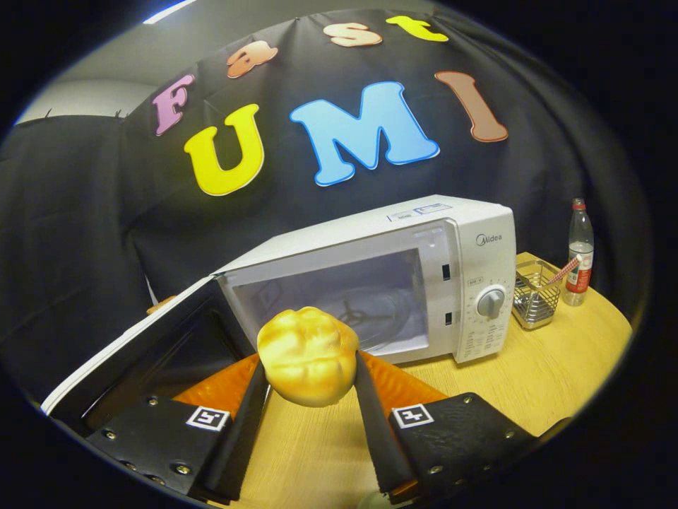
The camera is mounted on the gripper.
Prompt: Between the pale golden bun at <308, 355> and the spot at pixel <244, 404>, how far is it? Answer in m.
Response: approx. 0.052 m

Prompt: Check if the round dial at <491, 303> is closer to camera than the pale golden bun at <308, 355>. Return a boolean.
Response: false

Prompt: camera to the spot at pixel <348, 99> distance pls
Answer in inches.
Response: approx. 19.9 in

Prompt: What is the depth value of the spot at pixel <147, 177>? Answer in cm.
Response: approx. 65.2 cm

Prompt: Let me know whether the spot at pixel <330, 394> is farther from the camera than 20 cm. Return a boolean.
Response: false

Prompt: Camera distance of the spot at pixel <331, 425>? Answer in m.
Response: approx. 0.225 m

